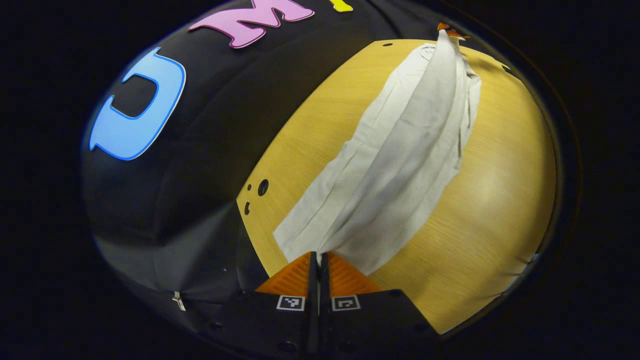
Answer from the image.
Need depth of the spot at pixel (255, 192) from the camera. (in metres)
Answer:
About 0.483 m
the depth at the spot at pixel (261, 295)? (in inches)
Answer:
About 2.4 in
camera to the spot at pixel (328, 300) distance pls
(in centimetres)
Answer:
About 6.5 cm
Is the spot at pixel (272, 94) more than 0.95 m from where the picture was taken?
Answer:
No
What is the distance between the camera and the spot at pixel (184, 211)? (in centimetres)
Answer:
About 38.6 cm
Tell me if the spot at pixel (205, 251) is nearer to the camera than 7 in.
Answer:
No
